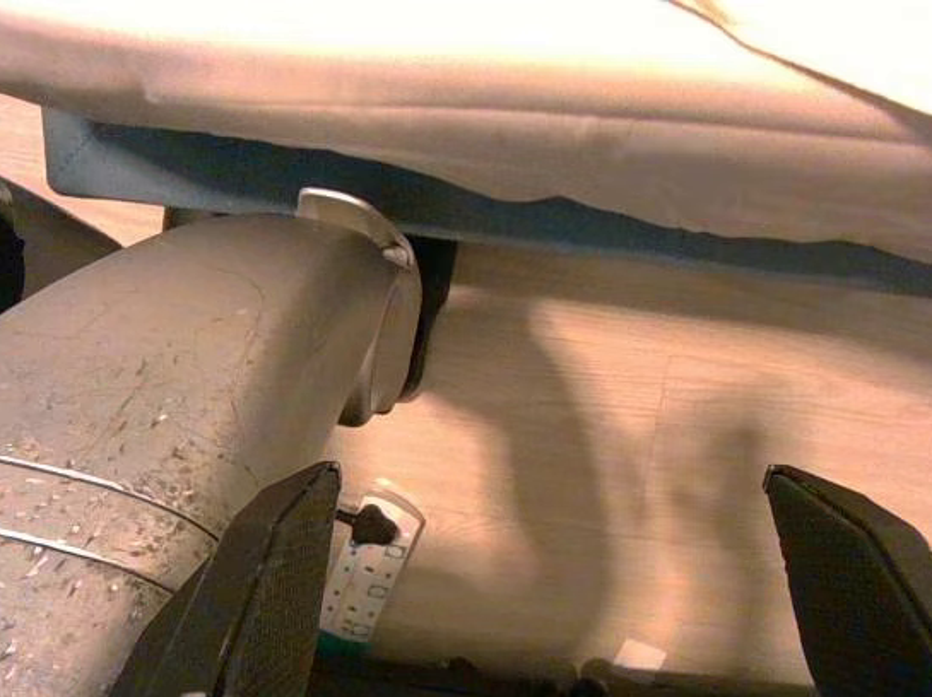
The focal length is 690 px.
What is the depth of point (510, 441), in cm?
64.6
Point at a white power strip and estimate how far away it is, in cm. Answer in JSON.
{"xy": [366, 571], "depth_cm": 67.1}
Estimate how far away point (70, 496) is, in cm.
10.7
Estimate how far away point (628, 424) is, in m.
0.628
